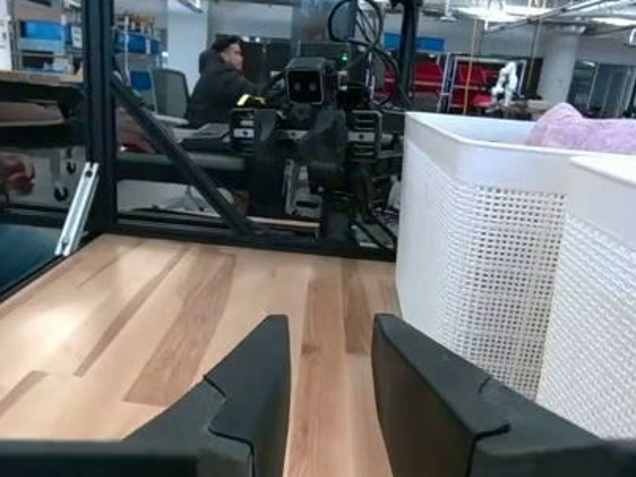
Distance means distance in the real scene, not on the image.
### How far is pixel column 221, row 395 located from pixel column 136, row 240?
29.0 inches

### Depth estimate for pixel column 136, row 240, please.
29.7 inches

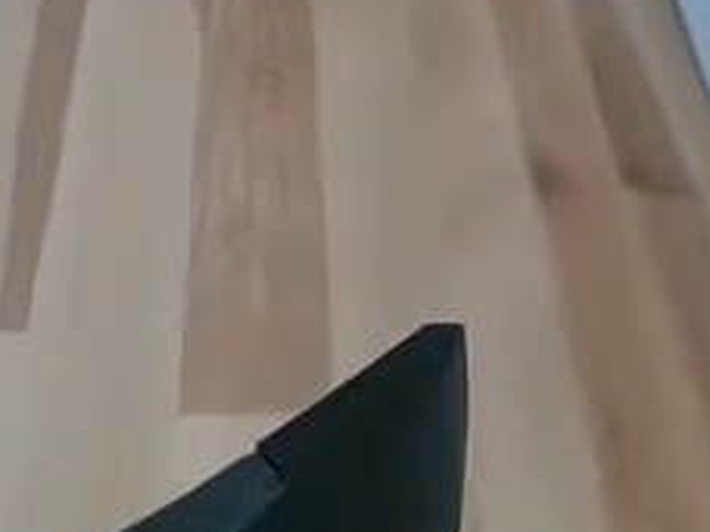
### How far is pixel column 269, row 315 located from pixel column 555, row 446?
4.2 inches

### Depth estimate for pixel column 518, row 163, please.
16.7 inches

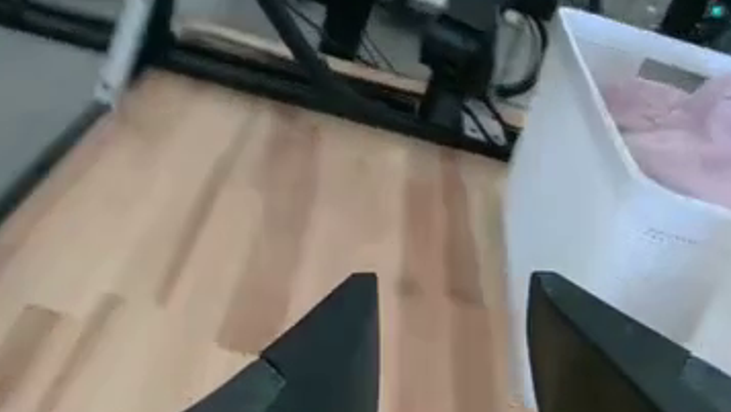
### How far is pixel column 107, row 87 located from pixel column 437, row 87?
15.7 inches

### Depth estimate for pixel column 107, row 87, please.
29.4 inches

